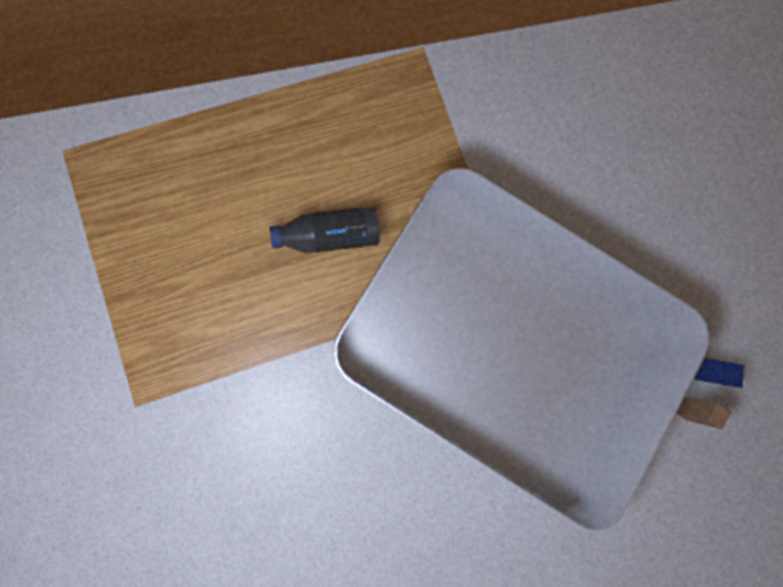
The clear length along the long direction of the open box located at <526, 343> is 15 inches.
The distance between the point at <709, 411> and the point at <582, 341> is 7 inches.
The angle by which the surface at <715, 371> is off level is 0°.
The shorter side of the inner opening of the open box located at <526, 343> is 11 inches.
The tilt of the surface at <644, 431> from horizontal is 90°.
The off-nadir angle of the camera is 8°.
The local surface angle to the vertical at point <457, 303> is 90°.
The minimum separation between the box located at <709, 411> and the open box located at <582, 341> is 2 inches.
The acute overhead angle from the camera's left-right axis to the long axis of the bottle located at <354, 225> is 7°.
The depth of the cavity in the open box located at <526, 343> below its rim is 4 inches.
